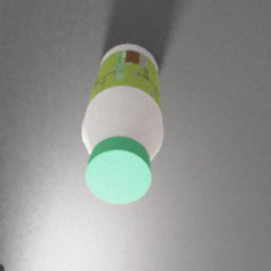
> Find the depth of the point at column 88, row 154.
~33.1 centimeters.
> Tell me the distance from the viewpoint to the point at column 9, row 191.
~35.2 centimeters.
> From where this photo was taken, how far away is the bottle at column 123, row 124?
~18.4 centimeters.
